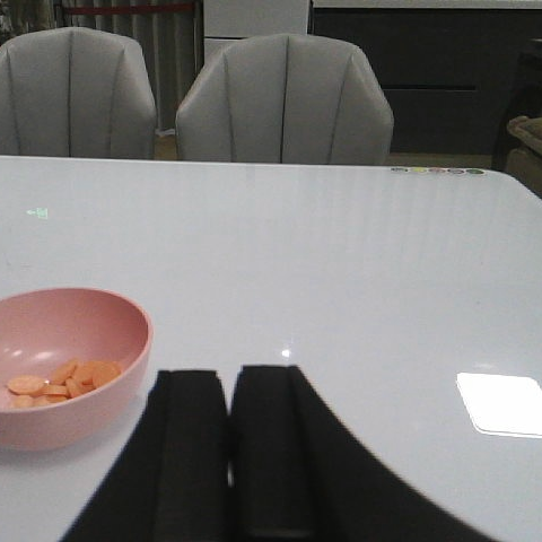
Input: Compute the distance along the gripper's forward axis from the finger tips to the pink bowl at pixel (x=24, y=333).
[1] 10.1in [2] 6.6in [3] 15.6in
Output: 1
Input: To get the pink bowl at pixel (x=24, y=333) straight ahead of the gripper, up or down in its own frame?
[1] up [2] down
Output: 2
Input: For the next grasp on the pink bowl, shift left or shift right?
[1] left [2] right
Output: 1
